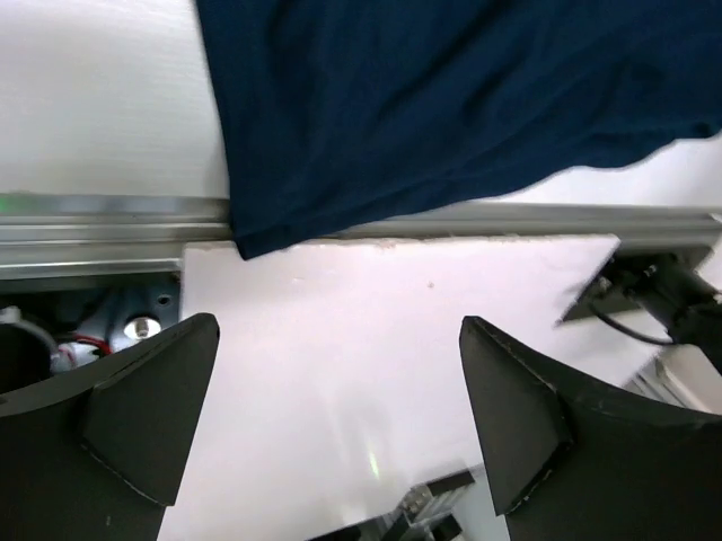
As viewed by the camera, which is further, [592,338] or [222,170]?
[592,338]

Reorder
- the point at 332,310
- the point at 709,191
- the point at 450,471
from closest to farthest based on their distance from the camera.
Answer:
1. the point at 332,310
2. the point at 709,191
3. the point at 450,471

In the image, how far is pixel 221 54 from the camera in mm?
196

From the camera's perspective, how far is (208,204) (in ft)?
0.807

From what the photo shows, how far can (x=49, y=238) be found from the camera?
0.734 feet

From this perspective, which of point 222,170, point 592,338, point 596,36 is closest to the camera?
point 222,170

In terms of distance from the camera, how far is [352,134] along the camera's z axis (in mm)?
245

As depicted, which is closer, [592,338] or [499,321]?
[499,321]

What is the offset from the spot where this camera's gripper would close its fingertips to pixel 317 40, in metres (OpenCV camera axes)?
(-0.011, -0.127, 0.057)

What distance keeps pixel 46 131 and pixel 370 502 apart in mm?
681

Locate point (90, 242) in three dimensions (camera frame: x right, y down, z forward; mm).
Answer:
(-139, -17, 234)

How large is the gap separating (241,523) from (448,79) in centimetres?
56.4

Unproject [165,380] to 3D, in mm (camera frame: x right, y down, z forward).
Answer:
(-47, 27, 112)

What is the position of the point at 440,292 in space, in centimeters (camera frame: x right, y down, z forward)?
(7.5, 1.5, 37.9)

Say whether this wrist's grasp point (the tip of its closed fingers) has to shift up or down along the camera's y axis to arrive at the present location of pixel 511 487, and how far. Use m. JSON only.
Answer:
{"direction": "down", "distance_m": 0.033}

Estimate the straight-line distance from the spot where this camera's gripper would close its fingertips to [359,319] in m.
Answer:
0.213

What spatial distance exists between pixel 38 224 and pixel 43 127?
52 mm

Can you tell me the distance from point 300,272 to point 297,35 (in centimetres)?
14.8

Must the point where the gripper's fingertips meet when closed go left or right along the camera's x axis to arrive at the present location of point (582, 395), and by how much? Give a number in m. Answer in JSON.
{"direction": "right", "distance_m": 0.047}

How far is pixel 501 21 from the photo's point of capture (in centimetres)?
23.2

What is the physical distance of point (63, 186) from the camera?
8.25 inches

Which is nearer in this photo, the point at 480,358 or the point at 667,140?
the point at 480,358

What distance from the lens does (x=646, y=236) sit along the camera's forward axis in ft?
1.531

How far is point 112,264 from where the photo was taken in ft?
0.810

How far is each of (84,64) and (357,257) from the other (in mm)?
190

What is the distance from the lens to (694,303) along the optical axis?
1.469ft

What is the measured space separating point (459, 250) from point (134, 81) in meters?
0.250
